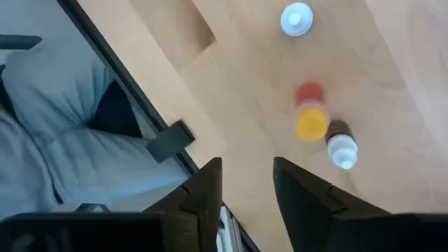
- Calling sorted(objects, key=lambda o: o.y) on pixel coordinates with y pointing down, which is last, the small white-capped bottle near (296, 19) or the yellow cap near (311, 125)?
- the yellow cap
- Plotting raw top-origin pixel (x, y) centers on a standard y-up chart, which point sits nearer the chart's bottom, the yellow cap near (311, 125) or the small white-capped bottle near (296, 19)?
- the small white-capped bottle
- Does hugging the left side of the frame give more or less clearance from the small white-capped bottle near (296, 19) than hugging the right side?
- more
